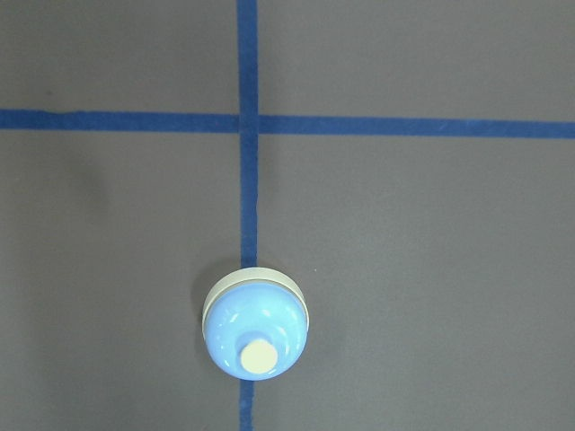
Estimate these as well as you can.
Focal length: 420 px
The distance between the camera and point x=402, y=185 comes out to 0.241 m.
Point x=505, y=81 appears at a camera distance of 0.227 m.
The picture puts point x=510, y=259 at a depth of 0.267 m.
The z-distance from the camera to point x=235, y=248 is 0.242 m.
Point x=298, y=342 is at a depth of 0.229 m.
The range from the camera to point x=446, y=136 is 0.234 m.
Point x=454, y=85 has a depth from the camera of 0.225 m.
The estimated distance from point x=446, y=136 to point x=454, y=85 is 0.027 m.
